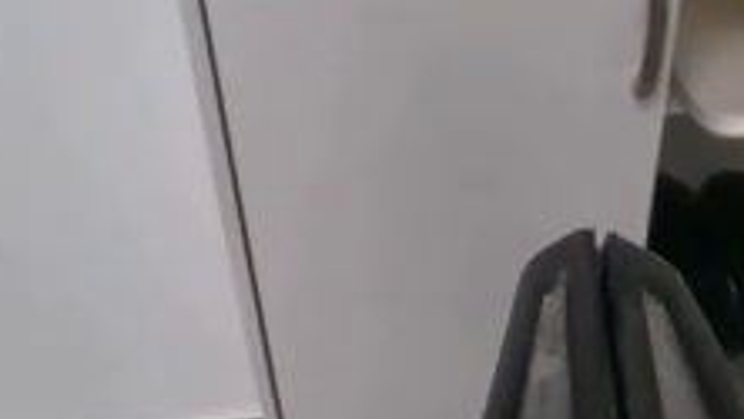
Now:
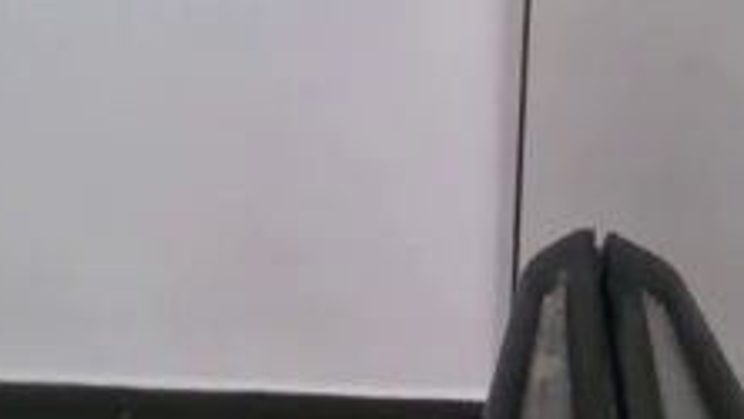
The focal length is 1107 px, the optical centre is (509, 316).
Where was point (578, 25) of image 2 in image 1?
[260, 28]
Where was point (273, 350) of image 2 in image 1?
[45, 401]
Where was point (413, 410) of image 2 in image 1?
out of view
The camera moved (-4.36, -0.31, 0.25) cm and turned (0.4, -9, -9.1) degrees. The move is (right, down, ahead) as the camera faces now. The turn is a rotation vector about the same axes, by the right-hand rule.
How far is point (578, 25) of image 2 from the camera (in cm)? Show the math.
In image 1: (260, 28)
Lens distortion: small
With the camera's turn undone = (260, 28) rotated by (-0.4, 9, 9.1) degrees = (484, 20)
Parallax in x = 484 - 578 = -94 px
Pixels from centre = 484 - 509 = -25 px
Depth = (focal length × move right - pixels from centre × move ahead) / parallax = (1107 × (-4.36) - (-25) × 0.25) / (-94) = (-4826.52 - (-6.25)) / (-94) = -4820.27 / (-94) = 51.3 cm
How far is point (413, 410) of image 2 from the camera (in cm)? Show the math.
In image 1: out of view, so can't triangulate
Estimated depth ≈ 111.8 cm
